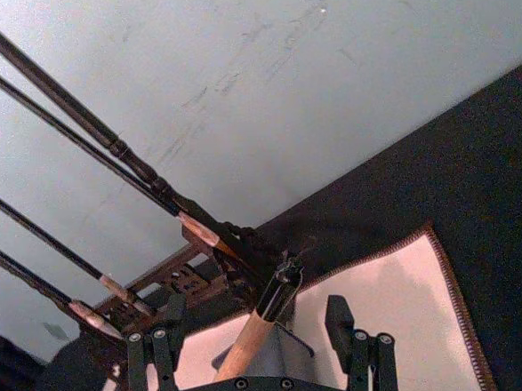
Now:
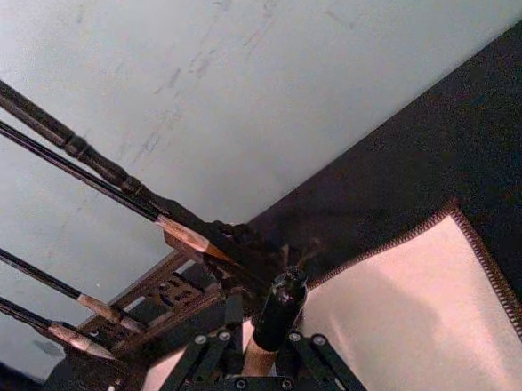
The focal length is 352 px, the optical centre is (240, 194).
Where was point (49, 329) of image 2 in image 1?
[69, 304]
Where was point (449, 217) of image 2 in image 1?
[424, 236]
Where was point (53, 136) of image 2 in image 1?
[102, 138]
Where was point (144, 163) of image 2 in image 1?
[166, 166]
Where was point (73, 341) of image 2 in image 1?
[89, 318]
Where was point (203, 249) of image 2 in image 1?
[213, 243]
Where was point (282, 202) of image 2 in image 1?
[287, 212]
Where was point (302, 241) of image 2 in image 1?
[300, 247]
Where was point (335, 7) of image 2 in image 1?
[347, 47]
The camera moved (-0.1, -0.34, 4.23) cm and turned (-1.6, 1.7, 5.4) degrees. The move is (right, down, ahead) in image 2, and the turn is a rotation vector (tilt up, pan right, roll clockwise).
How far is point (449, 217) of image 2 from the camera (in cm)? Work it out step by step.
In image 1: (424, 236)
Lens distortion: small
With the camera's turn undone = (424, 236) rotated by (1.6, -1.7, -5.4) degrees = (413, 209)
Parallax in x = 413 − 449 = -36 px
Pixels from centre = 413 − 240 = 173 px
Depth = (focal length × move right − pixels from centre × move ahead) / parallax = (352 × (-0.1) − 173 × 4.23) / (-36) = (-35.2 − 731.79) / (-36) = -766.99 / (-36) = 21.3 cm
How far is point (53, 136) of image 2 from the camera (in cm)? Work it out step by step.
In image 1: (102, 138)
Lens distortion: small
With the camera's turn undone = (102, 138) rotated by (1.6, -1.7, -5.4) degrees = (84, 141)
Parallax in x = 84 − 53 = 31 px
Pixels from centre = 84 − 240 = -156 px
Depth = (focal length × move right − pixels from centre × move ahead) / parallax = (352 × (-0.1) − (-156) × 4.23) / 31 = (-35.2 − (-659.88)) / 31 = 624.68 / 31 = 20.2 cm
